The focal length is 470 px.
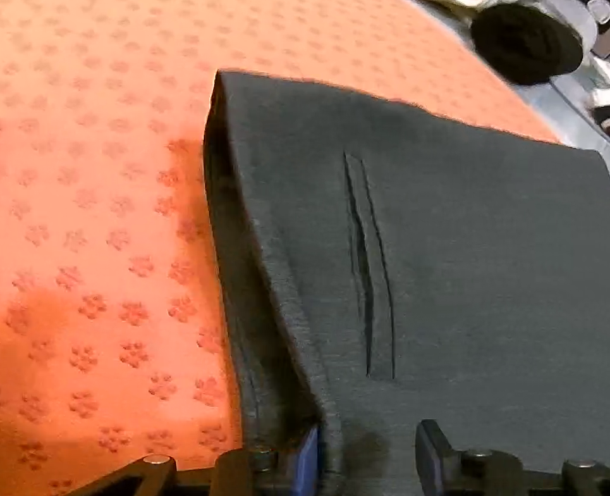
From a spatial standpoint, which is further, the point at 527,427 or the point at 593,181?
the point at 593,181

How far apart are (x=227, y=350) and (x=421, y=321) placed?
0.276 feet

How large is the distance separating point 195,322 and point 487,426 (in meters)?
0.133

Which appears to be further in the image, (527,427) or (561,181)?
(561,181)

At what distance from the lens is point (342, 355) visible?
0.176 m

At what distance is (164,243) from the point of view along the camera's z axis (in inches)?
8.29

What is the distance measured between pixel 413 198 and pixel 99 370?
0.175 meters

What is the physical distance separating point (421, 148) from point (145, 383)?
19.5 cm

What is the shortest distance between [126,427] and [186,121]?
0.167 m

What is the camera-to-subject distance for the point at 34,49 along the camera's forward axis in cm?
24.8

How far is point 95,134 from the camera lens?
0.755 feet

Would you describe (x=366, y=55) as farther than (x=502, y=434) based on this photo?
Yes

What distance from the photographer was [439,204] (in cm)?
25.2

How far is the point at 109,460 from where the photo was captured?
6.01 inches

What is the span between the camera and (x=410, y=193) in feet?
0.810

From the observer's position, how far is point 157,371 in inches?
7.02

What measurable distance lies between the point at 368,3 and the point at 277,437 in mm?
418

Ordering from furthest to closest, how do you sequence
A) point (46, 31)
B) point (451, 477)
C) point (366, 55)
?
point (366, 55) → point (46, 31) → point (451, 477)

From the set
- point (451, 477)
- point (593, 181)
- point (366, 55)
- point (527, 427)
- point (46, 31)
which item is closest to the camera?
point (451, 477)

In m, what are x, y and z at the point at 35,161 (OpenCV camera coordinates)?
(-0.138, -0.048, 0.209)

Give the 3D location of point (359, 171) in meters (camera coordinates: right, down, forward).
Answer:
(0.026, -0.039, 0.233)

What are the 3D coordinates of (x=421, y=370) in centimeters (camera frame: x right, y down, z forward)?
(4.7, 5.0, 18.3)

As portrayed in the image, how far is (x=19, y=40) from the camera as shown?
249 millimetres
